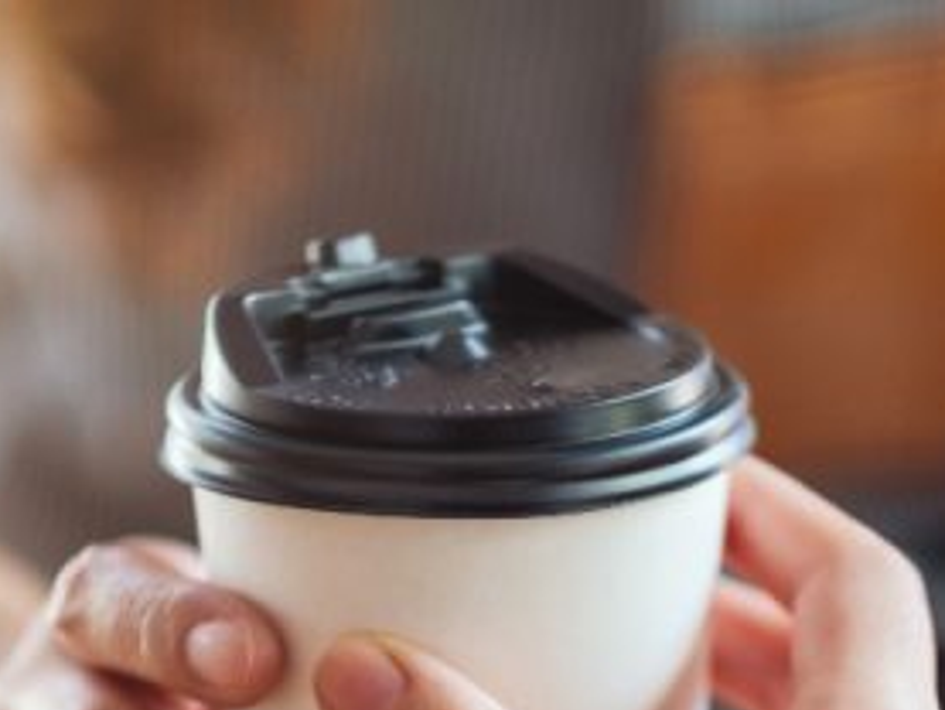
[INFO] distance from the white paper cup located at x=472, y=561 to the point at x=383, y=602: 1.6 centimetres
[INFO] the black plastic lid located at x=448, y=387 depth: 64.4 centimetres
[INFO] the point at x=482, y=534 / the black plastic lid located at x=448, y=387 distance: 2.7 centimetres
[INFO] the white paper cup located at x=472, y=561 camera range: 63.3 centimetres
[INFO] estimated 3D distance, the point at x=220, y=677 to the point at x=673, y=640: 7.1 centimetres
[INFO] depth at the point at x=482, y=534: 63.1 centimetres
